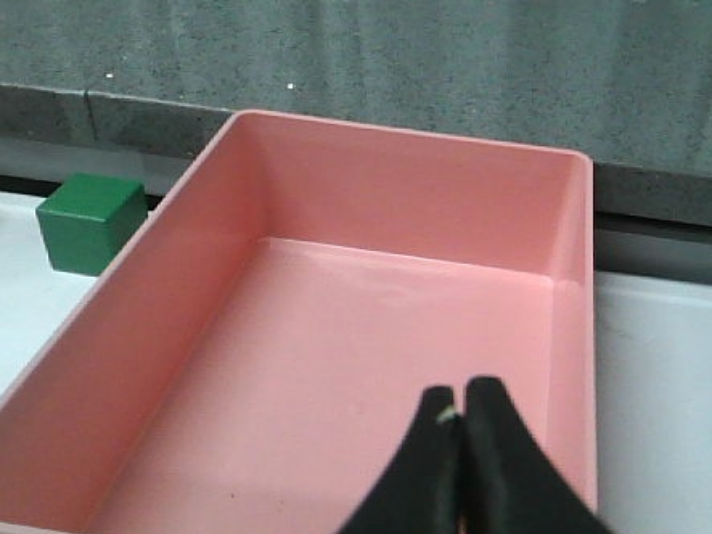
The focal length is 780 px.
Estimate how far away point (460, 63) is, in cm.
63.8
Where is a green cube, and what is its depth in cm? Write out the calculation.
Position in the image: (94, 213)
Edges: (51, 262), (119, 178)
Size in the image = √((119 − 51)² + (262 − 178)²) = 108 px
Actual size ≈ 6.9 cm
Distance = focal length × actual size / size in the image = 780 × 6.9 / 108 = 49.8 cm
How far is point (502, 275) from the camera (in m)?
0.55
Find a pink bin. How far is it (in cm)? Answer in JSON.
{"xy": [328, 269], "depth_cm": 54.4}
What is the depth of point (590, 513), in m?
0.08
